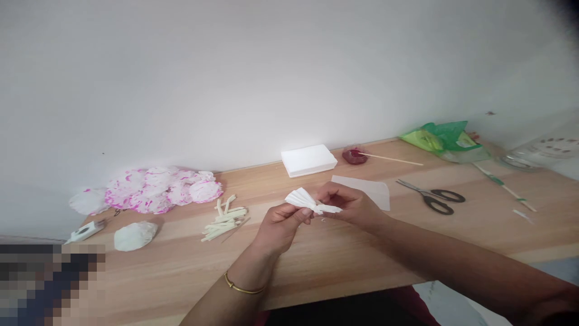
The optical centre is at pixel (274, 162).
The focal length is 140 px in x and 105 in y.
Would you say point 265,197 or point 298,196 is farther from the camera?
point 265,197

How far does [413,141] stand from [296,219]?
0.47 meters

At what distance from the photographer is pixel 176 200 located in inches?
15.46

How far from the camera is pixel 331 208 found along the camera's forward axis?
197 mm

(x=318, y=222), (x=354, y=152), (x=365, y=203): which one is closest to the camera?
(x=365, y=203)

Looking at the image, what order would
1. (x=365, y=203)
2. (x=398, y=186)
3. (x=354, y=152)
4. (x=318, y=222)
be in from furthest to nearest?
(x=354, y=152) → (x=398, y=186) → (x=318, y=222) → (x=365, y=203)

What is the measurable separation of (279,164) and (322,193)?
24.3cm

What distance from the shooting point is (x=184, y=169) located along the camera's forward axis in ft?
1.36

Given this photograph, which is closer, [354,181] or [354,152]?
[354,181]

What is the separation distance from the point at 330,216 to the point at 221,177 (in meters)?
0.36

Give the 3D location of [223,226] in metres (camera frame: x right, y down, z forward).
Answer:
(-0.120, 0.199, 0.337)

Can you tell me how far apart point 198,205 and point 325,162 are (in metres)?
0.39

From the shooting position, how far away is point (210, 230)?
1.112ft

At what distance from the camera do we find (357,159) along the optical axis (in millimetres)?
399

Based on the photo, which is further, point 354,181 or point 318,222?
point 354,181

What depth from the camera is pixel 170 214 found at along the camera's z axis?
0.40 metres

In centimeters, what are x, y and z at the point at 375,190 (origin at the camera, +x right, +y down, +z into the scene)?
(24.9, 8.8, 35.3)

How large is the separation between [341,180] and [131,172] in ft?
1.83

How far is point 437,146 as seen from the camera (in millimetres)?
390

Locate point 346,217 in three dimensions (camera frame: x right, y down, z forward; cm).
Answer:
(11.0, 11.0, 21.8)

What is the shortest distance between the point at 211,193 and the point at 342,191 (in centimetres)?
32.3

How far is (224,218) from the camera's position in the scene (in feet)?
1.15

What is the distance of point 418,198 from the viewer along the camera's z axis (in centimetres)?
32.3
